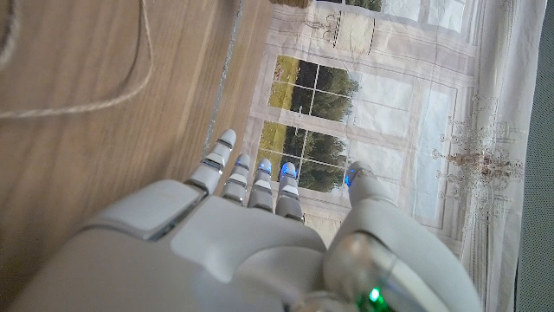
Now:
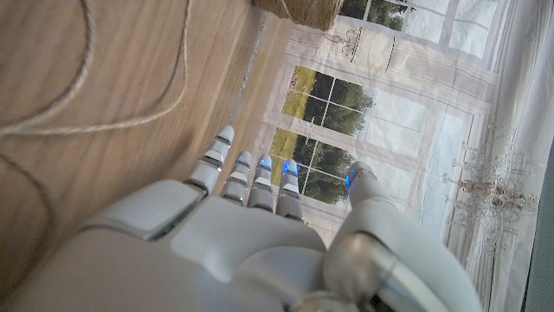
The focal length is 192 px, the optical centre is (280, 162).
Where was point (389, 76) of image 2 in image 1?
[372, 58]
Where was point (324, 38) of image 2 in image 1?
[304, 25]
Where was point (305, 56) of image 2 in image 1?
[287, 45]
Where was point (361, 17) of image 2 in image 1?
[339, 1]
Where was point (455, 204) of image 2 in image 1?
[447, 179]
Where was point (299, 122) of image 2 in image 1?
[286, 113]
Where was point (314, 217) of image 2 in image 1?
[311, 207]
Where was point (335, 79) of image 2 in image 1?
[319, 66]
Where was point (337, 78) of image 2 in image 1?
[320, 65]
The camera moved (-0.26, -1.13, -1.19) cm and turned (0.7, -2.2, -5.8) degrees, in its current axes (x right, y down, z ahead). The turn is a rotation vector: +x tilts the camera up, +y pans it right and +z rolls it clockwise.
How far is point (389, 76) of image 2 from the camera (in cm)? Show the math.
Same point in image 1: (372, 58)
Lens distortion: small, but non-square pixels can throw off triangulation
Estimated depth ≈ 58.2 cm
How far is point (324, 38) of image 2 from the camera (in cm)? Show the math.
Same point in image 1: (304, 25)
Lens distortion: small, but non-square pixels can throw off triangulation
Estimated depth ≈ 59.9 cm
